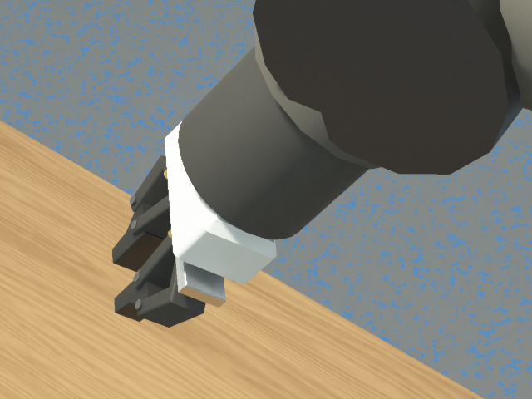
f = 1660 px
The picture puts the spot at (174, 371) at a depth of 111.4 cm.
When the spot at (523, 124) and the spot at (460, 153) are compared by distance to the camera, the closer is the spot at (460, 153).
The picture puts the spot at (327, 72) at a depth of 61.8 cm.
The camera sees the spot at (93, 365) at a depth of 112.0 cm.
